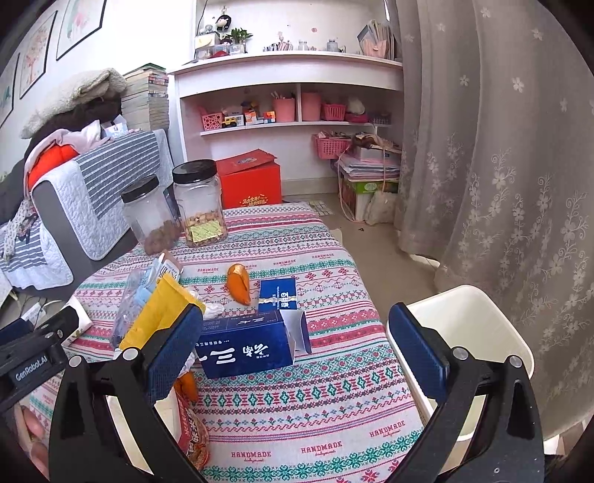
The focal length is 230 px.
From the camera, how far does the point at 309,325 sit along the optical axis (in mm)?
300

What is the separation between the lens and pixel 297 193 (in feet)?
4.468

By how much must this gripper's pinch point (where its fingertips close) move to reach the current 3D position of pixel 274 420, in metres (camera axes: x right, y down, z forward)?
(-0.026, 0.152, 0.060)

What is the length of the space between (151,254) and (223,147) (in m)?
0.910

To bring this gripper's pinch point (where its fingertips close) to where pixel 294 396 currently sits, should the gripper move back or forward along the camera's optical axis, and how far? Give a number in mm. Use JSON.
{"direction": "forward", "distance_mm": 87}

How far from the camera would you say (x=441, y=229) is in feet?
2.264

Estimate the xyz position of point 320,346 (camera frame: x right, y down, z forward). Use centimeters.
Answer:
(2.9, 13.2, 27.1)

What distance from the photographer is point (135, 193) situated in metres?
0.365

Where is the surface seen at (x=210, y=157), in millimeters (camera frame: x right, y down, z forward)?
(-477, -467, 1130)

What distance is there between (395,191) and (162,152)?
1109 mm

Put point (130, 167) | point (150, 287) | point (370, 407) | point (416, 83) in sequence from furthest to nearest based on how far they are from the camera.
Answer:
point (130, 167)
point (416, 83)
point (150, 287)
point (370, 407)

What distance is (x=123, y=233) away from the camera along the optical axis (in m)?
0.648

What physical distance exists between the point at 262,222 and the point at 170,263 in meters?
0.245

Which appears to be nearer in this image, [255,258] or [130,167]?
[255,258]

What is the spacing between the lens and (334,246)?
17.74 inches

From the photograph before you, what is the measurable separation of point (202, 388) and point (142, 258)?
357 mm

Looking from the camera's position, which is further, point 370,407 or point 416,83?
point 416,83

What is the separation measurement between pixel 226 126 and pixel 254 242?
0.804 m

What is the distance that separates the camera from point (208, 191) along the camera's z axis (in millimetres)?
409

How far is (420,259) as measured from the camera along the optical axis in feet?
2.643

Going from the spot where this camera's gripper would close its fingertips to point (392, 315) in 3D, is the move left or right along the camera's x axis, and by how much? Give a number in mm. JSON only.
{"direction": "right", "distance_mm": 45}

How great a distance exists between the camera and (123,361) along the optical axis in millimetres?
55

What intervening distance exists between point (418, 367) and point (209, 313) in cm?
28.7

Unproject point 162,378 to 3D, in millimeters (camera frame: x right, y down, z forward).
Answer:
(-49, 49, 62)

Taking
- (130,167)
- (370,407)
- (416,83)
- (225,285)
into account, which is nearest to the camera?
(370,407)

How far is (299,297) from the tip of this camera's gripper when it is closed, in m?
0.220

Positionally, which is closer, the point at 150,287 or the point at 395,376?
the point at 395,376
